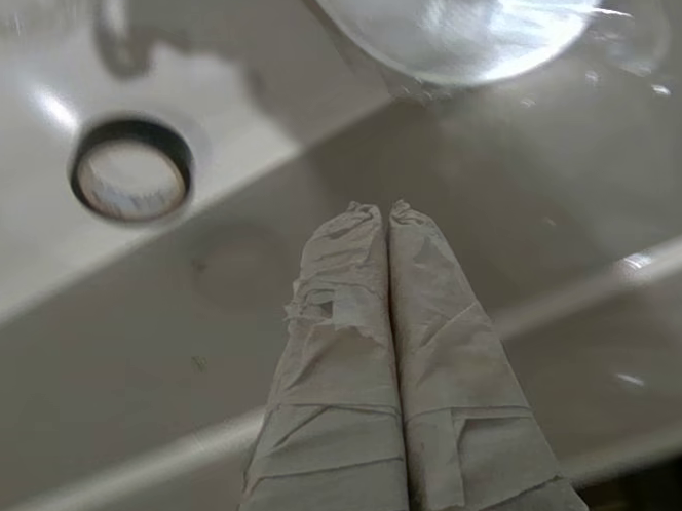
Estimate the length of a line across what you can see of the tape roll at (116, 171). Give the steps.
Actual span ≈ 6.0 cm
Edges: (70, 171), (191, 171)
Apparent span = 191 - 70 = 121 px
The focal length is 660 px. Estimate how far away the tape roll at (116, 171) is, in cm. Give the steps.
Distance from the camera = focal length * actual span / apparent span = 660 * 6.0 / 121 = 32.7 cm
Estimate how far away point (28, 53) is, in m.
0.278
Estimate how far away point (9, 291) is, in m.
0.396
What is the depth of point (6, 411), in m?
0.401
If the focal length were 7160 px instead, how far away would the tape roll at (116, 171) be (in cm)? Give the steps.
Distance from the camera = focal length * actual span / apparent span = 7160 * 6.0 / 121 = 355.0 cm
